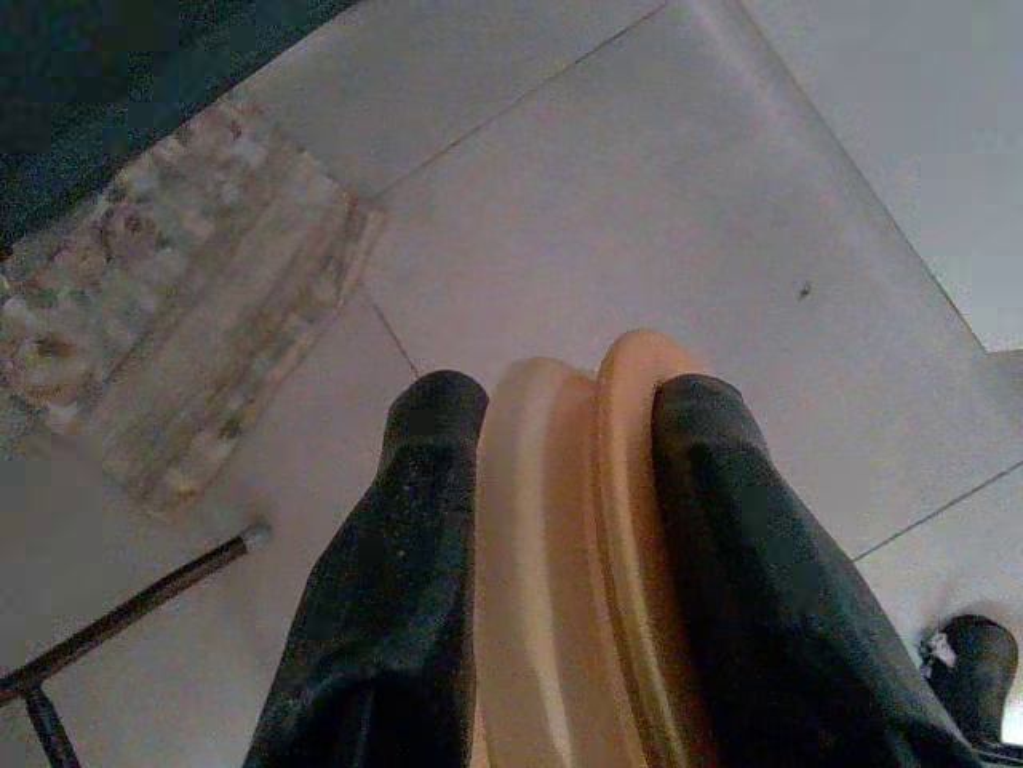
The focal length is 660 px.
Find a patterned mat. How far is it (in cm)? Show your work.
Location: (178, 306)
Endpoints: (65, 434), (281, 133)
Apparent size = sqrt((281 - 65)^2 + (434 - 133)^2) = 370 px
Real size ≈ 41.6 cm
Distance from the camera = focal length * real size / apparent size = 660 * 41.6 / 370 = 74.2 cm
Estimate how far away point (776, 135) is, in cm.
66.2
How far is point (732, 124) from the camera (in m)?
0.67
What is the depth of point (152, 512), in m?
0.72
